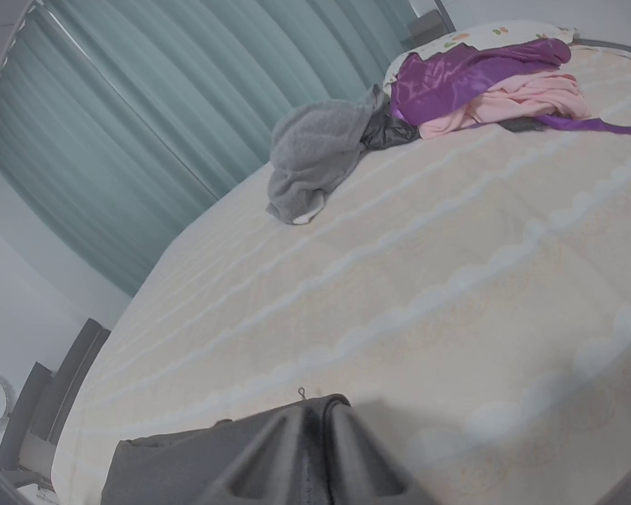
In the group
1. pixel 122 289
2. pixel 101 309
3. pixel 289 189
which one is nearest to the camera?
pixel 289 189

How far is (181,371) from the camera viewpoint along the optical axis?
0.773ft

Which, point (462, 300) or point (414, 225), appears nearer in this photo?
point (462, 300)

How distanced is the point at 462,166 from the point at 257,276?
0.26 meters

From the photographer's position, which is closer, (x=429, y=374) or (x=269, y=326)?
(x=429, y=374)

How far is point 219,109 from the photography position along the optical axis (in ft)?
4.16

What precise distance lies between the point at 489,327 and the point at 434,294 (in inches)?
1.55

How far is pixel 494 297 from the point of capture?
109 millimetres

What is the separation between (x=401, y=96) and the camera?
1.021 ft

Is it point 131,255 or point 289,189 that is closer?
point 289,189

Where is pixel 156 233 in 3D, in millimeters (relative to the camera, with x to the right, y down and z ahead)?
(-1287, -191, 1706)

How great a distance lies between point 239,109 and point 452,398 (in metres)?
1.60

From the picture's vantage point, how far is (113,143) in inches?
50.19

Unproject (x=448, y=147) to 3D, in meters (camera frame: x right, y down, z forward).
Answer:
(0.159, -0.130, 0.256)

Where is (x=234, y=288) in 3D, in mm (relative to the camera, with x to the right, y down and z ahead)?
(-109, 46, 305)

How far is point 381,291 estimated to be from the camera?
0.527 feet

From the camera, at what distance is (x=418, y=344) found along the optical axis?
11.8 cm

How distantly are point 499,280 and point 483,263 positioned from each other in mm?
17

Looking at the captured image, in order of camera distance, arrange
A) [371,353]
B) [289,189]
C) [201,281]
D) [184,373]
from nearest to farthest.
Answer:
[371,353] → [184,373] → [289,189] → [201,281]

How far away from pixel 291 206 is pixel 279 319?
0.533ft

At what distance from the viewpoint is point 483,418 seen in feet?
0.24

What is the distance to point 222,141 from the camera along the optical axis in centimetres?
138.1

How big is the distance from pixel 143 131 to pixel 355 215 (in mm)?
1736
